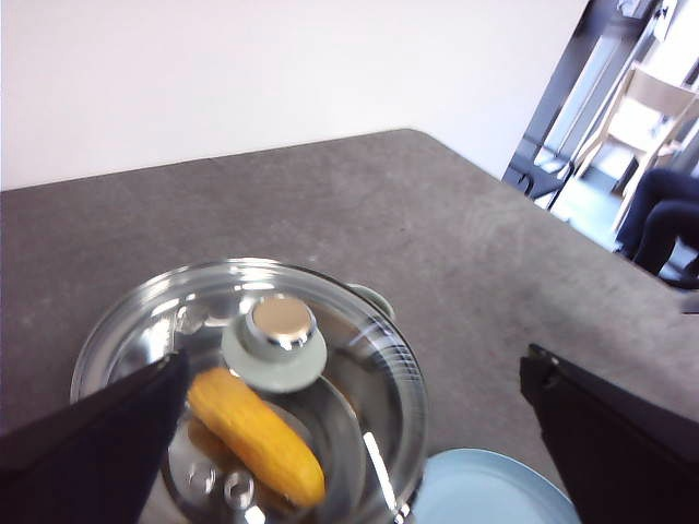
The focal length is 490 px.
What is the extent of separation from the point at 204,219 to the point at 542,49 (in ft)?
3.789

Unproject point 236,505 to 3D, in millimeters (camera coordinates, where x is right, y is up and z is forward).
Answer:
(-92, -185, 377)

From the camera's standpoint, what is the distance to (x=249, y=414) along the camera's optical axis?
0.380m

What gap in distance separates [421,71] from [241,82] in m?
0.452

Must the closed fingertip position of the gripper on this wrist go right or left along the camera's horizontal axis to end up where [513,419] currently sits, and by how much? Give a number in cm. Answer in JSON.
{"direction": "right", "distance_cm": 3.1}

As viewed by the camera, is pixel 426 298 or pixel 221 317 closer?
pixel 221 317

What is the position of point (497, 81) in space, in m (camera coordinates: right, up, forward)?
(0.376, 0.487, 1.337)

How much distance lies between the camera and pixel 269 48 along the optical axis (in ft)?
2.556

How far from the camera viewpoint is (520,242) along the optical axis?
2.866ft

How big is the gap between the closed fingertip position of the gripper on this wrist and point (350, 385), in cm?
33.0

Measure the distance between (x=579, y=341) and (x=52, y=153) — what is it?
76.0 cm

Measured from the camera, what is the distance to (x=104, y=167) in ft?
2.367

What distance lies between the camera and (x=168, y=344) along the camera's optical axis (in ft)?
1.250

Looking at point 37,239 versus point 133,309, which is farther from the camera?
point 37,239

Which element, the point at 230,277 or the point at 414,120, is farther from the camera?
the point at 414,120

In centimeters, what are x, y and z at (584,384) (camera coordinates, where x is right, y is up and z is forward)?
(4.0, -2.1, 8.7)

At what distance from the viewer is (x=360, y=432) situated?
43.6cm

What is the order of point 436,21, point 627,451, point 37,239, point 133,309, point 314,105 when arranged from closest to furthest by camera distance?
point 627,451 < point 133,309 < point 37,239 < point 314,105 < point 436,21

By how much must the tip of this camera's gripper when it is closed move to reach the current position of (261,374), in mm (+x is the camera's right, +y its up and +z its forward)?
(-63, -47, 192)

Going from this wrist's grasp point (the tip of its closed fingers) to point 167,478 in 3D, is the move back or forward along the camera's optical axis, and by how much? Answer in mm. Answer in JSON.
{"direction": "back", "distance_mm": 47}

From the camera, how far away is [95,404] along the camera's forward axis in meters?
0.078

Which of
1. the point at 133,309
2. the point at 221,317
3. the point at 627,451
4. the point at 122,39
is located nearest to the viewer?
the point at 627,451

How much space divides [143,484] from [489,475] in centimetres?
47.6

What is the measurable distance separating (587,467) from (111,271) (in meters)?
0.596

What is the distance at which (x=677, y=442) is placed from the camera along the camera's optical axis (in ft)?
0.219

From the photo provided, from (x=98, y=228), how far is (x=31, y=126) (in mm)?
150

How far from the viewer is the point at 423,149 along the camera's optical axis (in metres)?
1.091
